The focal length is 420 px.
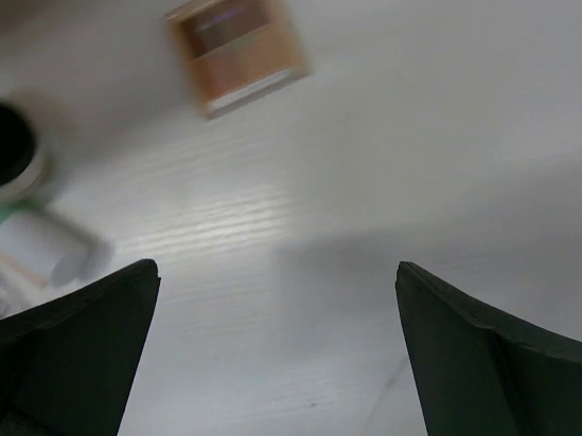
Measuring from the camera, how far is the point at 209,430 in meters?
0.253

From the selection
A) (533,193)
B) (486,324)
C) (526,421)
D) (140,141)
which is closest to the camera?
(526,421)

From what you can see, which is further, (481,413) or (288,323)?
(288,323)

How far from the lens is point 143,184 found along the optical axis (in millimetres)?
261

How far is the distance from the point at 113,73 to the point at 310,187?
14.7 cm

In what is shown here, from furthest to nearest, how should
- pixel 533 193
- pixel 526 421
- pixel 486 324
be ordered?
pixel 533 193 → pixel 486 324 → pixel 526 421

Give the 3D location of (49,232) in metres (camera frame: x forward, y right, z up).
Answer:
(0.251, -0.147, -0.009)

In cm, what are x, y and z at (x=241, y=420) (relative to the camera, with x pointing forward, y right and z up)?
(25.0, -3.0, -12.3)

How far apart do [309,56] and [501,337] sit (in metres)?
0.202

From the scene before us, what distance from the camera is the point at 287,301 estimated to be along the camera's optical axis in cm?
24.5

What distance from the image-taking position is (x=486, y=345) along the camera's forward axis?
0.080m

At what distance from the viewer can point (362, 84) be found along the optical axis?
0.237 metres

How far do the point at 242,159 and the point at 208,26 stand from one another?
81 mm

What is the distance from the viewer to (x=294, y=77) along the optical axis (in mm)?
243

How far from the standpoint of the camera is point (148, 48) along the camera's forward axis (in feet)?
0.854

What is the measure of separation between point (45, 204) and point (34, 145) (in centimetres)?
4.5

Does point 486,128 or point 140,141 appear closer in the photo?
point 486,128

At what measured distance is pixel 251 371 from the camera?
0.249m

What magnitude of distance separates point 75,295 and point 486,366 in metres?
0.097

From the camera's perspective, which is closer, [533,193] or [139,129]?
[533,193]

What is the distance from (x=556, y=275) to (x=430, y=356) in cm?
15.0

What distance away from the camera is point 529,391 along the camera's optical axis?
0.065 metres

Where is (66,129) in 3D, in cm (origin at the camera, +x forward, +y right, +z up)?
(27.0, -14.7, 5.8)
